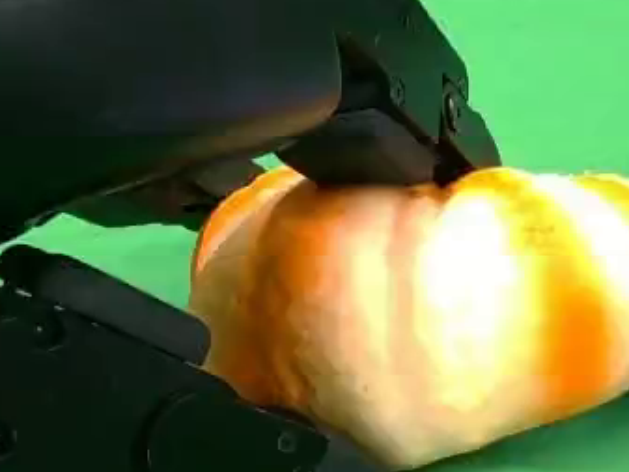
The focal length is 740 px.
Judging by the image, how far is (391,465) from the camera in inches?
4.85

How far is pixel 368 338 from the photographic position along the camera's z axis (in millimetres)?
118

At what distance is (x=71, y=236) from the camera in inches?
9.97

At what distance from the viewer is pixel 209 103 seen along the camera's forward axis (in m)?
0.076

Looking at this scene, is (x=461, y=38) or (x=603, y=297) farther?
(x=461, y=38)

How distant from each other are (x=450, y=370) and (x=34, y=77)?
0.077 m

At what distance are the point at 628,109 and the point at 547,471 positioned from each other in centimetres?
16.7

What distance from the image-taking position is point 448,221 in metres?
0.124

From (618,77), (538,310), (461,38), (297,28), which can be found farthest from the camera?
(461,38)

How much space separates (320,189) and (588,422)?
0.068 meters

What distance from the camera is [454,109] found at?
13.3cm

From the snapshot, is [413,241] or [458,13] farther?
[458,13]

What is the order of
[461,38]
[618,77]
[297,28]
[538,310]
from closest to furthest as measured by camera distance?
1. [297,28]
2. [538,310]
3. [618,77]
4. [461,38]

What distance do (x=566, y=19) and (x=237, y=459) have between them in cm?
31.3

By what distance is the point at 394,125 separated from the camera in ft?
0.392

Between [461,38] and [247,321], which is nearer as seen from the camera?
[247,321]

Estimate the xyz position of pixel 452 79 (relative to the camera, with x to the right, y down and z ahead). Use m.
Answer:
(0.025, -0.028, 0.136)

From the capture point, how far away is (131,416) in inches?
3.45

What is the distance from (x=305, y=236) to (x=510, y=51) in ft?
0.759

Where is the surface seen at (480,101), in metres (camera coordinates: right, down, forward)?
(0.063, -0.051, 0.282)

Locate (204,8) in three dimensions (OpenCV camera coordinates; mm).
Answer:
(-11, -22, 76)

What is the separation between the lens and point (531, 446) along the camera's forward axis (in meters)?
0.134

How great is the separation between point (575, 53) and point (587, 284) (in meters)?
0.216
